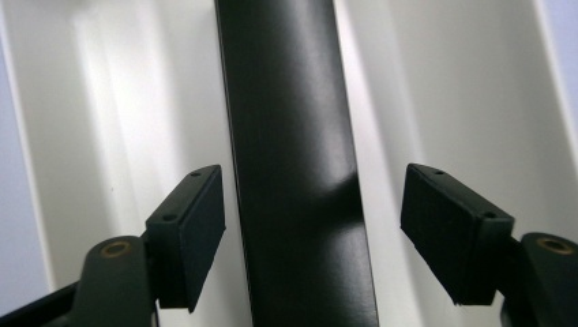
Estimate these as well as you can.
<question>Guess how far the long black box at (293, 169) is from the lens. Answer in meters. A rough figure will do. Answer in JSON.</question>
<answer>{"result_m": 0.11}</answer>
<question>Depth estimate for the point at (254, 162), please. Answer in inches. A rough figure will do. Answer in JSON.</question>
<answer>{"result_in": 4}</answer>
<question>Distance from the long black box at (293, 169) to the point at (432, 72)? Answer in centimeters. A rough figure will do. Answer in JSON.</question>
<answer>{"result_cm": 12}</answer>
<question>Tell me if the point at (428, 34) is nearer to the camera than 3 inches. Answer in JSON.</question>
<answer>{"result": false}</answer>
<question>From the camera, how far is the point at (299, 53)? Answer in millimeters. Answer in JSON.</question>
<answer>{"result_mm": 117}</answer>
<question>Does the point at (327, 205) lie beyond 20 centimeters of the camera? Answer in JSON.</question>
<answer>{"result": false}</answer>
